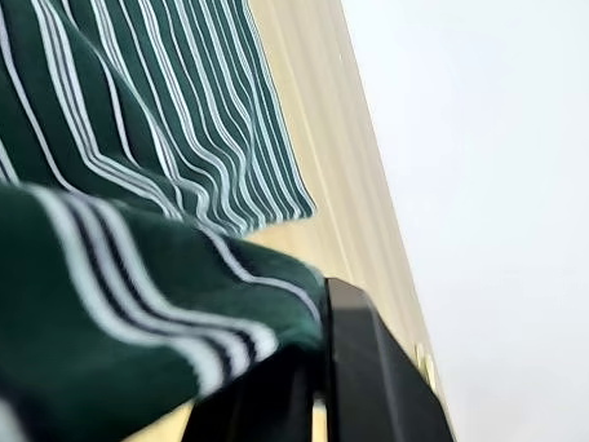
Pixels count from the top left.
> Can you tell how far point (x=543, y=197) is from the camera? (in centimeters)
around 64.2 cm
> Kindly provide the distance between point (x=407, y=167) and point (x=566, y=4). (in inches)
around 11.8 in
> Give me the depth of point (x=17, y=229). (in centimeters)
around 7.3 cm
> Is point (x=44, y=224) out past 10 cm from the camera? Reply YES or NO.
NO
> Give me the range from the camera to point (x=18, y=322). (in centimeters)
around 6.7 cm
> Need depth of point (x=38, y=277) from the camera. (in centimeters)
around 7.2 cm
